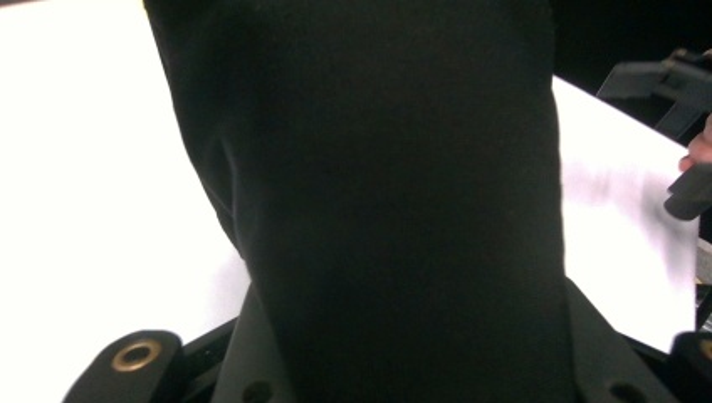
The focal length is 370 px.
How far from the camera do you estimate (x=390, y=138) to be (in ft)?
0.180

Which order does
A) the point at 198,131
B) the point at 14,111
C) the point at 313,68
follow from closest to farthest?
the point at 313,68 < the point at 198,131 < the point at 14,111

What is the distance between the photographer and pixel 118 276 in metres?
0.184

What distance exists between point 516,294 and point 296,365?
1.53 inches

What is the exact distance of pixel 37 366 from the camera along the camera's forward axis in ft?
0.504

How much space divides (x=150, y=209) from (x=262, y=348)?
0.178 meters

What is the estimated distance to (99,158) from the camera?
0.223 m

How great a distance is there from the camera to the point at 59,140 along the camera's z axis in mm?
224

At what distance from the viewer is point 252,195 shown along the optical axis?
2.58 inches

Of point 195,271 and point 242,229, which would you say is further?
point 195,271

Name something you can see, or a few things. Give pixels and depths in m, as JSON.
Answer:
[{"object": "cloth", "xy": [387, 202], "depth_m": 0.056}]

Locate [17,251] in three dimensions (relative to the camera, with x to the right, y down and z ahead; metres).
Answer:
(-0.168, 0.024, 0.180)

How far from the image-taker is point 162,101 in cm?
26.4

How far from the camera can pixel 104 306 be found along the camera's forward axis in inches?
6.84

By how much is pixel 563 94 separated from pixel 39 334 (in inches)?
19.72

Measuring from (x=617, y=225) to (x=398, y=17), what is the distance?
0.333 meters

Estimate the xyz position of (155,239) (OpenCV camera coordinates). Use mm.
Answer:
(-111, 21, 200)

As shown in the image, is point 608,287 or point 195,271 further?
point 608,287
